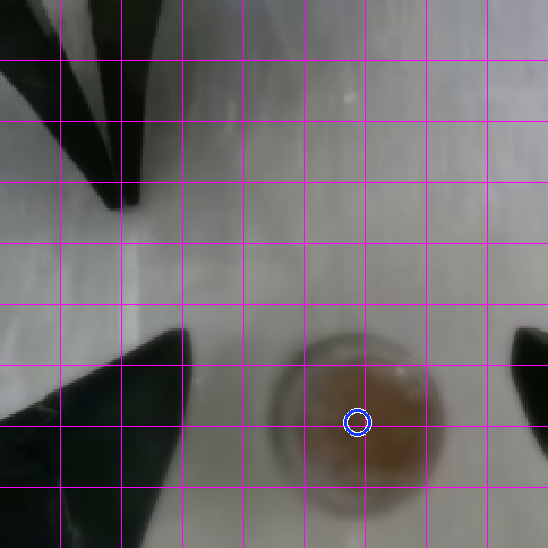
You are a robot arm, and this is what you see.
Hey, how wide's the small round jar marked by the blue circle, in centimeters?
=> 5.7 cm.
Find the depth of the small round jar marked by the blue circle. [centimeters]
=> 16.0 cm.
